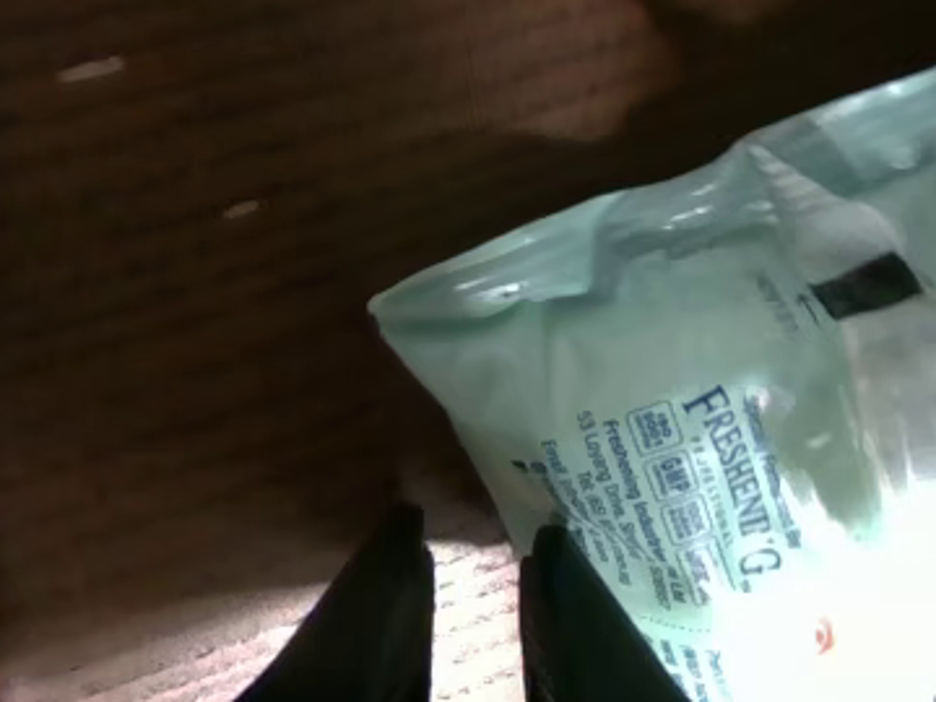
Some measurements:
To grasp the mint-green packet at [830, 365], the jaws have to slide right.
